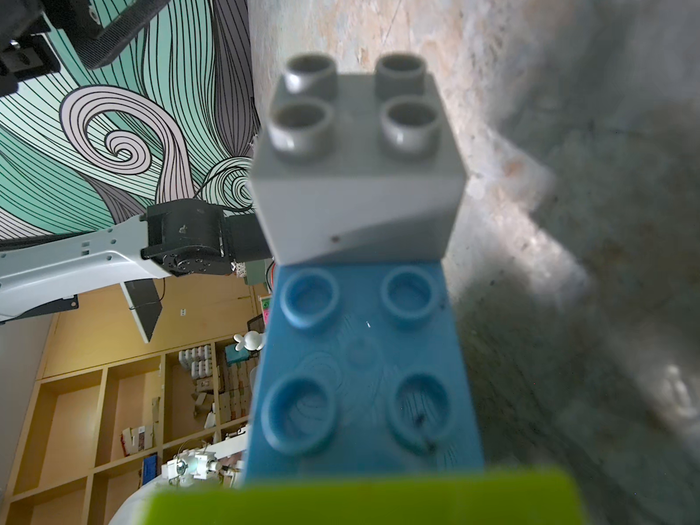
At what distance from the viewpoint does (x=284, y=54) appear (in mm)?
271

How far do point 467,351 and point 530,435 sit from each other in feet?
0.08

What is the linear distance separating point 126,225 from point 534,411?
0.44m

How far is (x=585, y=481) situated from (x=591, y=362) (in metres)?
0.03

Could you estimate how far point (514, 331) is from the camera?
73 mm

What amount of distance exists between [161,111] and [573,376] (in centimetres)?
71.2

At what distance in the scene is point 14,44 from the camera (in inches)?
7.14

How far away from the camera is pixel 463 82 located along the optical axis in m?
0.08

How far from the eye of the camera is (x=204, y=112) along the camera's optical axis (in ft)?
1.96

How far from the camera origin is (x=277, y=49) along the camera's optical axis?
29.3cm

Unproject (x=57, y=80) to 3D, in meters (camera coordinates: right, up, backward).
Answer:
(-0.473, 0.276, -0.503)

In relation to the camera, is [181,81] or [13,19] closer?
[13,19]

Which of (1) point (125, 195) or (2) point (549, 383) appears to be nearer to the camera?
(2) point (549, 383)

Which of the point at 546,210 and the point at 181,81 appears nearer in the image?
the point at 546,210

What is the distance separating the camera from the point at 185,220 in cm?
37.5

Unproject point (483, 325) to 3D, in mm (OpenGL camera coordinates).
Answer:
(38, -16, -83)

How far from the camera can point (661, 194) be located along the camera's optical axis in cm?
4.3
